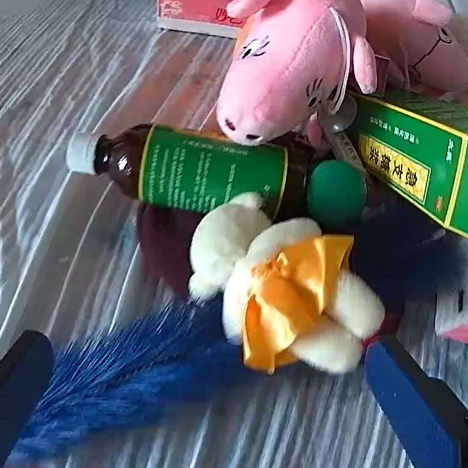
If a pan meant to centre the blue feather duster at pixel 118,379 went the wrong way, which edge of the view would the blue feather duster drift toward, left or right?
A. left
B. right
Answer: A
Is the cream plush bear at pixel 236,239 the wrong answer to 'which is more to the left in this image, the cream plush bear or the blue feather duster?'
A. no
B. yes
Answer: B
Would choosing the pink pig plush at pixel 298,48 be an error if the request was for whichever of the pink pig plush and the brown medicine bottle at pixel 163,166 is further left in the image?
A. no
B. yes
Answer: B
